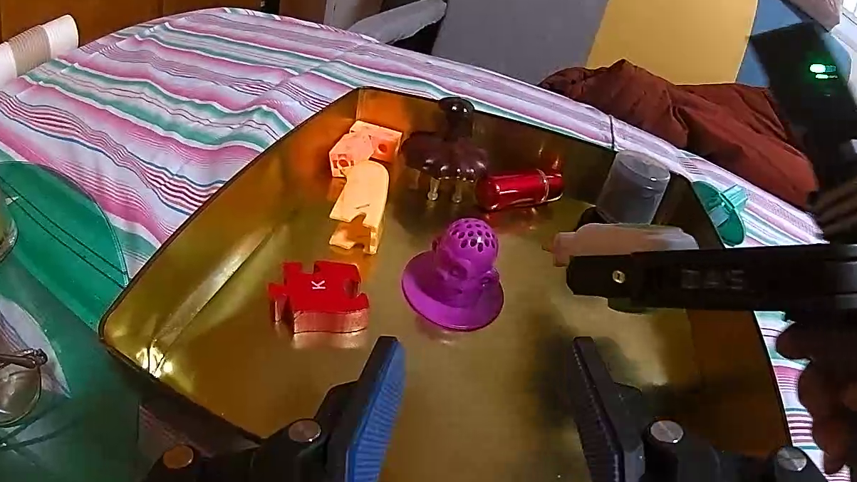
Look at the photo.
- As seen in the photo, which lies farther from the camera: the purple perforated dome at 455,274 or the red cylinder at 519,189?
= red cylinder
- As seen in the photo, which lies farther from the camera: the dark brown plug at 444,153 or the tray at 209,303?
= dark brown plug
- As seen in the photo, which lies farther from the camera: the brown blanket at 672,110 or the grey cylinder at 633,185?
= brown blanket
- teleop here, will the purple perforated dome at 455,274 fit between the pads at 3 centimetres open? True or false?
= false
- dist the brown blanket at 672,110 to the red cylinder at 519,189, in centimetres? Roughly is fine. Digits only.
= 37
